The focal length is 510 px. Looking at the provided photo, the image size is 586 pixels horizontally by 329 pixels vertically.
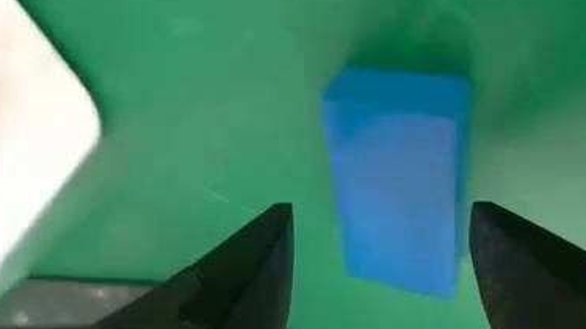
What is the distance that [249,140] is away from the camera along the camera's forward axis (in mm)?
147

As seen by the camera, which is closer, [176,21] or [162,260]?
[176,21]

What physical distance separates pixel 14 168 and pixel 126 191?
6.0 centimetres

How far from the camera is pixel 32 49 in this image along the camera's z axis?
14.1cm

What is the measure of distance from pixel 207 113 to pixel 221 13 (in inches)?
1.35

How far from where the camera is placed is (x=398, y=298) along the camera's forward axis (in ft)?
0.568

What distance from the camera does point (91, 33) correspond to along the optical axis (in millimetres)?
141

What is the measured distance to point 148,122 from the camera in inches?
6.26

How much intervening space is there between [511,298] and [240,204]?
0.102m

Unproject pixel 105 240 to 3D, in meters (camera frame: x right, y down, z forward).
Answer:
(-0.080, 0.032, 0.226)

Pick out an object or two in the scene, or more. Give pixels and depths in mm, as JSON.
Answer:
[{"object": "blue bar", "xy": [400, 174], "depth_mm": 109}]

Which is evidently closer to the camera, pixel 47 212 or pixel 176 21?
pixel 176 21

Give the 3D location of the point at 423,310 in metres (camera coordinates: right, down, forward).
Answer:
(0.044, 0.050, 0.173)

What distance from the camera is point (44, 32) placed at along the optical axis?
147mm

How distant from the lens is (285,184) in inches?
6.06

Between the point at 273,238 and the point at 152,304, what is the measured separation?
0.025 meters

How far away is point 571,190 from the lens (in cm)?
11.5

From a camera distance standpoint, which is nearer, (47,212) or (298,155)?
(298,155)
